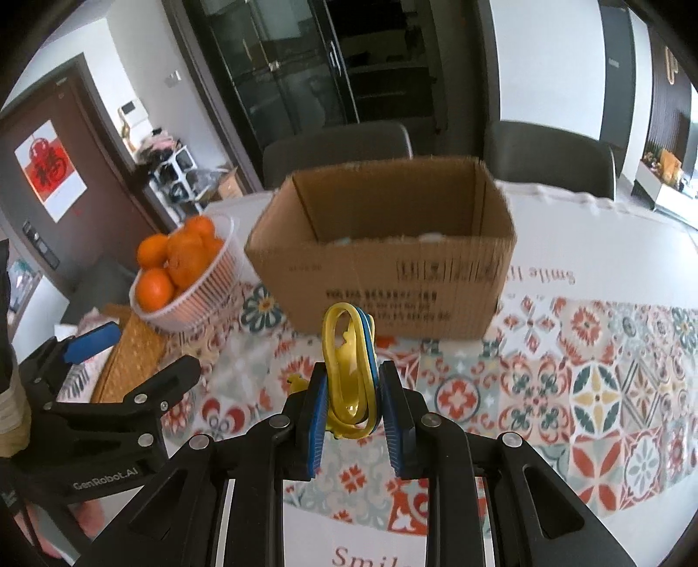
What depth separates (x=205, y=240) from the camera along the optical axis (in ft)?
1.44

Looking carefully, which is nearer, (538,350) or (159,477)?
(159,477)

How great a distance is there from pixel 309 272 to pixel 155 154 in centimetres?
177.7

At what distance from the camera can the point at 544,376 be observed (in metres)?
0.24

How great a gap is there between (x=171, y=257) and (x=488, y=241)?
443 mm

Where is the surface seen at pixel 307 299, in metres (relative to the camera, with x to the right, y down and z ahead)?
(-0.045, -0.001, 0.267)

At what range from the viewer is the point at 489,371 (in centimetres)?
26.2

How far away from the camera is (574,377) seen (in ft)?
0.73

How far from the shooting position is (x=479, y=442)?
2.59 inches

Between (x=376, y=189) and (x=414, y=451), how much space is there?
297mm

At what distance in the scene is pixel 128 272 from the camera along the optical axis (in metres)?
0.66

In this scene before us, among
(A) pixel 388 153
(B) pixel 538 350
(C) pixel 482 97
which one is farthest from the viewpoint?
(C) pixel 482 97

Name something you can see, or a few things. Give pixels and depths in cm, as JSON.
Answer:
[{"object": "floppy yellow-and-blue looped toy", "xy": [351, 370], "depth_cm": 11.1}, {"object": "open cardboard box", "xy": [384, 269], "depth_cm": 21.2}]

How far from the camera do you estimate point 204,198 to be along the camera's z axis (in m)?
1.45

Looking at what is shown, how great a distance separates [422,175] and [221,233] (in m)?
0.40

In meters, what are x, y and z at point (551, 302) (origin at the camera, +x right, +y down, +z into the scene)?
(0.262, 0.003, 0.285)

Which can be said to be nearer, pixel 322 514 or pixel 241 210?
pixel 322 514

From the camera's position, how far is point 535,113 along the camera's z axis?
0.81 m
